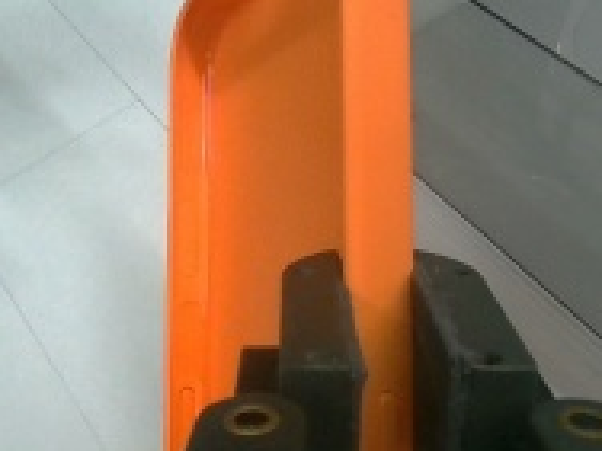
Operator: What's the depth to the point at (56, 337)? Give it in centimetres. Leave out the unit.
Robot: 26.1
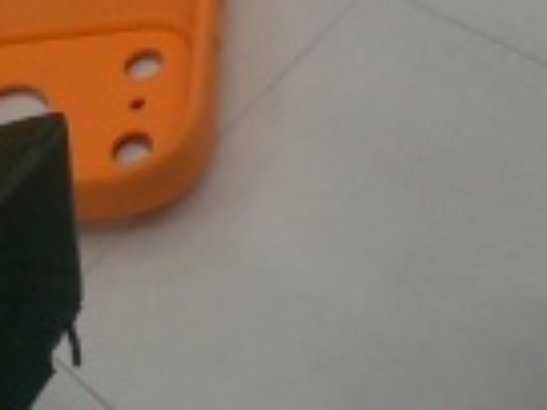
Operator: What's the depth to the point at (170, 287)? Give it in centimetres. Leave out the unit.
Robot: 14.8
